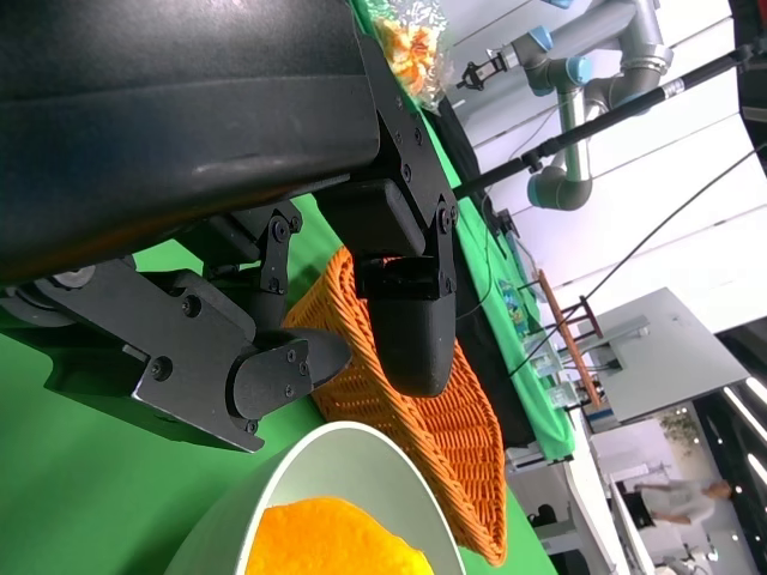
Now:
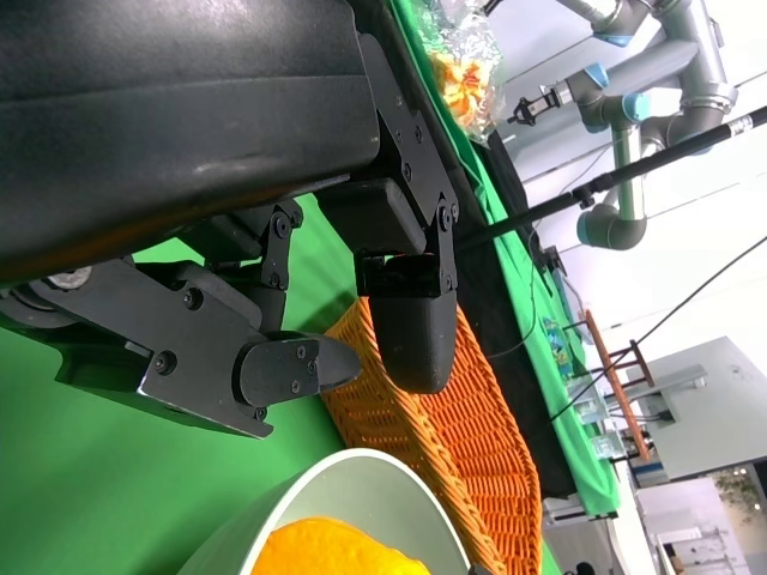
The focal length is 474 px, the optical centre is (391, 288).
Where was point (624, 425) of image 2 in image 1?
[577, 376]
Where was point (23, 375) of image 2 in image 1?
[8, 365]
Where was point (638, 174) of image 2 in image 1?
[582, 137]
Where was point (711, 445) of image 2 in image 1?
[654, 387]
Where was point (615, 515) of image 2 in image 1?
[571, 458]
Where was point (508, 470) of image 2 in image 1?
[472, 423]
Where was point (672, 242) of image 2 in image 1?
[617, 200]
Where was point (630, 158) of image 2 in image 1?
[576, 121]
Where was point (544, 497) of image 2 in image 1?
[506, 447]
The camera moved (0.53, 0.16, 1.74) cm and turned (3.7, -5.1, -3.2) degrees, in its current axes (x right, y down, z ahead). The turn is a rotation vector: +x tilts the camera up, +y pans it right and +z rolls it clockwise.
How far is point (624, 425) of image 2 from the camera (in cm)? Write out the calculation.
Same point in image 1: (577, 376)
Lens distortion: small
Corrected for the turn = (577, 376) rotated by (-3.7, 5.1, 3.2) degrees = (624, 424)
Parallax in y = 424 - 425 = -1 px, too small to triangulate
Depth: about 113.6 cm
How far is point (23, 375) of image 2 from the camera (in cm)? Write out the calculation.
Same point in image 1: (8, 365)
Lens distortion: small
Corrected for the turn = (8, 365) rotated by (-3.7, 5.1, 3.2) degrees = (65, 371)
Parallax in x = 65 - 23 = 42 px
Pixels from centre = 65 - 391 = -326 px
Depth = (focal length * move right - pixels from centre * move ahead) / parallax = (474 * 0.53 - (-326) * 1.74) / 42 = (251.22 - (-567.24)) / 42 = 818.46 / 42 = 19.5 cm
